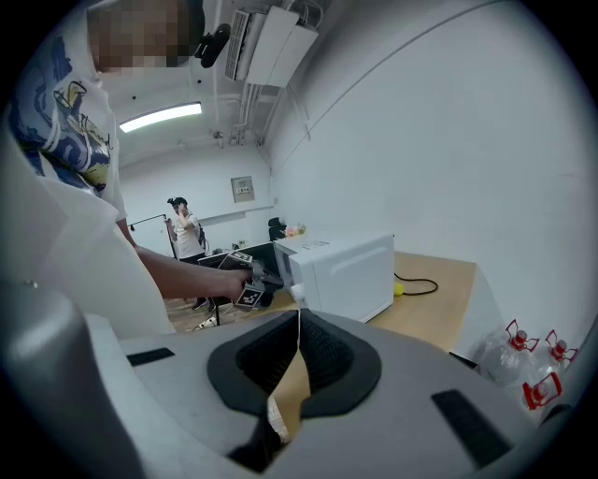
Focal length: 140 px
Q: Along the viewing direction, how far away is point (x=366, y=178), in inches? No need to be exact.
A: 39 inches.
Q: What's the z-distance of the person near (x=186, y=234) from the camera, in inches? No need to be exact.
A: 64 inches.
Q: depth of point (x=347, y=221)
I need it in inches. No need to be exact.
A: 52 inches.
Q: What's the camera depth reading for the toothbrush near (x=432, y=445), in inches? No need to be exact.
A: Toothbrush not visible.
